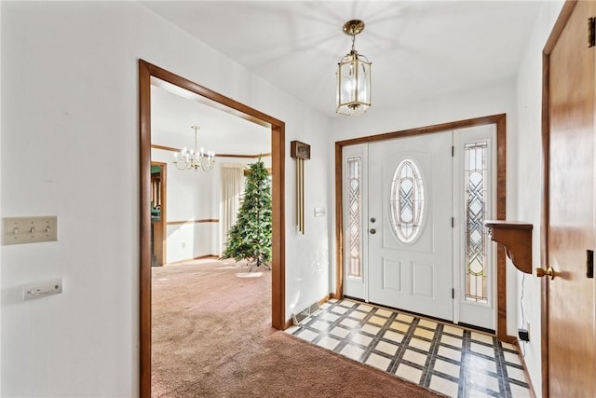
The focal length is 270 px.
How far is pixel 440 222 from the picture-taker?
9.55 ft

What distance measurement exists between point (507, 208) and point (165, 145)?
215 inches

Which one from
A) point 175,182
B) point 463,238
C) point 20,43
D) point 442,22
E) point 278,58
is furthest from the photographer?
point 175,182

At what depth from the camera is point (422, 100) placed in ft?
9.68

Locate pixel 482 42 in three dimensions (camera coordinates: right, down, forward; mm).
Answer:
(1310, -1109, 1938)

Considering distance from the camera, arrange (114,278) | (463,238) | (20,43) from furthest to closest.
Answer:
(463,238) > (114,278) > (20,43)

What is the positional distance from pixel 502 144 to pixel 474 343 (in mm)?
1829

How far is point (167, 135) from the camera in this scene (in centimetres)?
473

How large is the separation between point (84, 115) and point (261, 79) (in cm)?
152

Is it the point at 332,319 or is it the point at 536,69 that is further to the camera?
the point at 332,319

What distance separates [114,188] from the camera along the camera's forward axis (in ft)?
4.83

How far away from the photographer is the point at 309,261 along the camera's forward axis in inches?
124

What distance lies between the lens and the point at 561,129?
1.26m

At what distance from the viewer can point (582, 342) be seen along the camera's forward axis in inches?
38.7

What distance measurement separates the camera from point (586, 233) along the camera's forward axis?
970 mm

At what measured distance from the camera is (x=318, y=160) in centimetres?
335

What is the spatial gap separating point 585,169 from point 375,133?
2.40m

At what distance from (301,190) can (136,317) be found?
186cm

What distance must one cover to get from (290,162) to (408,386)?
6.88 ft

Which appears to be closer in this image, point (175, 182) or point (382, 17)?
point (382, 17)

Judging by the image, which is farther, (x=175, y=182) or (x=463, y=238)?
(x=175, y=182)

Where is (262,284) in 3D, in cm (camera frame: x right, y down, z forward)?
(-55, 131, 418)

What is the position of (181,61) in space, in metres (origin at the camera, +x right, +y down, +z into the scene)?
(-0.78, -0.91, 1.82)
